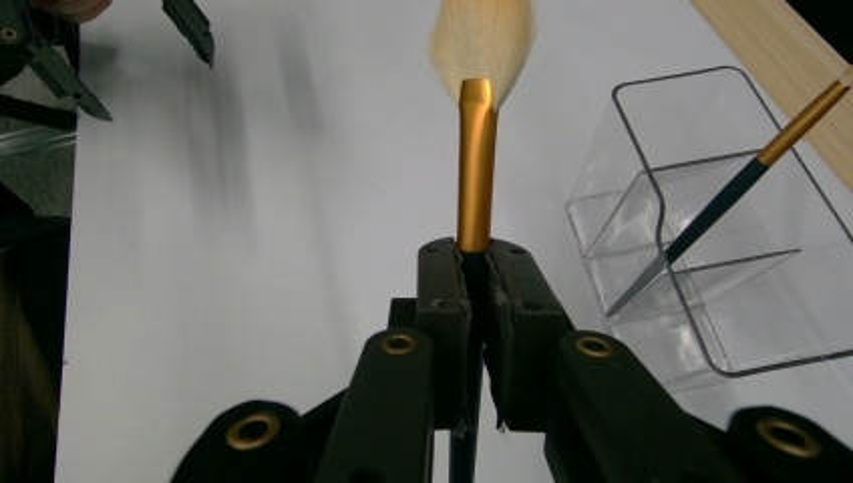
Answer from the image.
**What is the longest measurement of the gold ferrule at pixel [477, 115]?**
Around 36 millimeters.

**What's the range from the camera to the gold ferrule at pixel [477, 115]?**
Around 89 millimeters.

